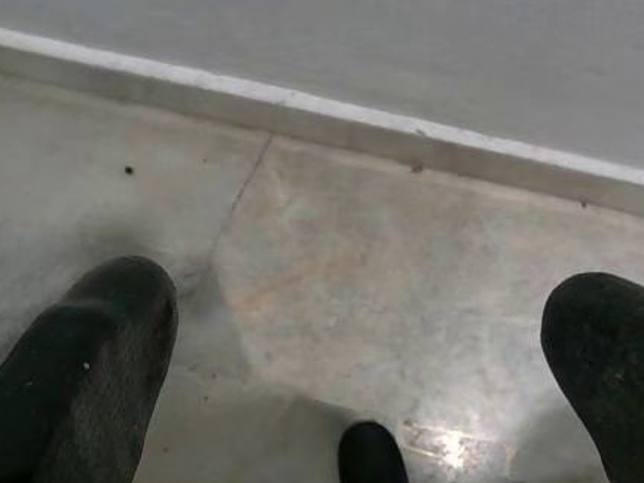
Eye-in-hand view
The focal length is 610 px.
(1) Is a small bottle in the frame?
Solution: No.
(2) Depth of the point at 497,256 from the viewer?
Solution: 689 millimetres.
(3) I'm wondering how far the point at 113,473 is from the point at 628,385.
Solution: 67 millimetres.
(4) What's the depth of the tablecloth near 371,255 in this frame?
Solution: No tablecloth in this image.
